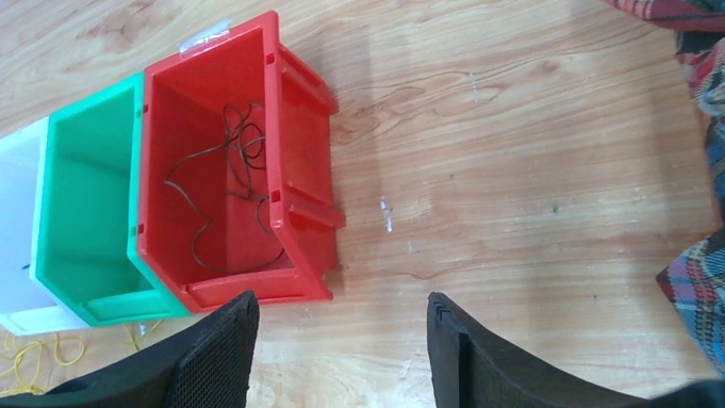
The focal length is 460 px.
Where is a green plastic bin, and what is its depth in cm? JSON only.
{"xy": [92, 270], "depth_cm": 39.1}
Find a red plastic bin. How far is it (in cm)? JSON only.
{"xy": [242, 72], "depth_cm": 33.2}
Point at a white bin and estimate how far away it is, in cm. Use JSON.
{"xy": [0, 289], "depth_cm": 43.3}
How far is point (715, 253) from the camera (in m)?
0.151
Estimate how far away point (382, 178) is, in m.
0.319
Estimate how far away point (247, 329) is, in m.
0.132
